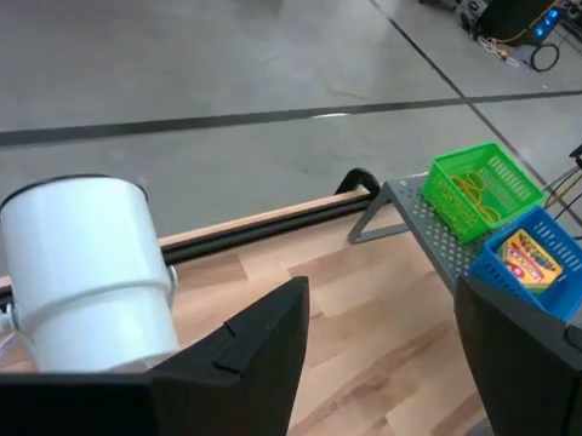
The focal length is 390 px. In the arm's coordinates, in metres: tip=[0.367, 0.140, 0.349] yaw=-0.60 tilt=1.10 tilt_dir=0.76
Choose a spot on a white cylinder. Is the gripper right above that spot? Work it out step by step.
White cylinder: pixel (92, 280)
Where the gripper would land: below the picture
Offset right in the picture ≈ -0.123 m
Offset up in the picture ≈ 0.091 m
Picture right, in the arm's axes = (cos(yaw), sin(yaw)) = (cos(-0.60), sin(-0.60)) = (0.825, -0.565)
Picture up, in the arm's axes = (-sin(yaw), cos(yaw)) = (0.565, 0.825)
Move = offset right × picture right + offset up × picture up = -0.123 × (0.825, -0.565) + 0.091 × (0.565, 0.825) = (-0.050, 0.145) m
Target = tip + move = (0.367, 0.140) + (-0.050, 0.145) = (0.317, 0.285) m
Length of the move = √((-0.050)² + 0.145²) = 0.153 m
Lined up (within 0.02 m)? 0.153 ≥ 0.02, so no
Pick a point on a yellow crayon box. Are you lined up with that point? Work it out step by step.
Yellow crayon box: pixel (531, 264)
Where the gripper would land: below the picture
Offset right in the picture ≈ 0.312 m
Offset up in the picture ≈ 0.216 m
Picture right, in the arm's axes = (cos(yaw), sin(yaw)) = (cos(-0.60), sin(-0.60)) = (0.825, -0.565)
Picture up, in the arm's axes = (-sin(yaw), cos(yaw)) = (0.565, 0.825)
Move = offset right × picture right + offset up × picture up = 0.312 × (0.825, -0.565) + 0.216 × (0.565, 0.825) = (0.379, 0.002) m
Target = tip + move = (0.367, 0.140) + (0.379, 0.002) = (0.746, 0.142) m
Length of the move = √(0.379² + 0.002²) = 0.379 m
Lined up (within 0.02 m)? 0.379 ≥ 0.02, so no
